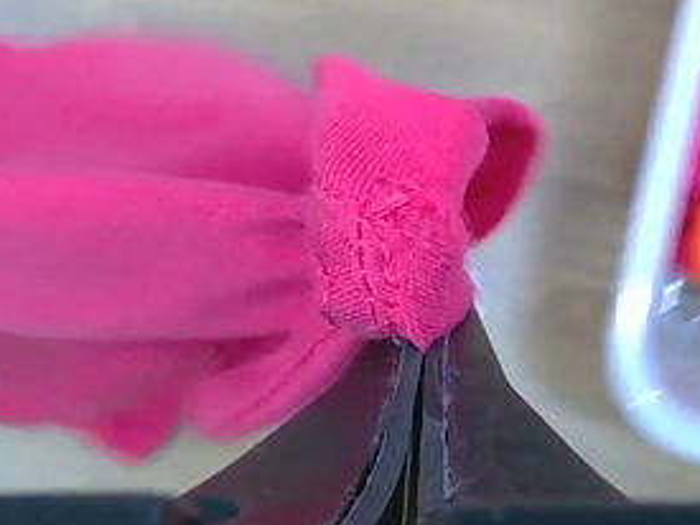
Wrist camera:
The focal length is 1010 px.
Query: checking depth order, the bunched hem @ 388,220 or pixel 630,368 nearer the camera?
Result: bunched hem @ 388,220
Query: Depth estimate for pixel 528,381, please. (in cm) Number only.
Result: 43.2
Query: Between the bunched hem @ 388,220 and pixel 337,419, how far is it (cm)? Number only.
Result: 4.2
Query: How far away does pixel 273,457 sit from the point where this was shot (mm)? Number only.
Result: 90
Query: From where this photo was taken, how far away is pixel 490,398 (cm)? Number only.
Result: 10.2
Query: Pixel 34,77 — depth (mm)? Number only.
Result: 343
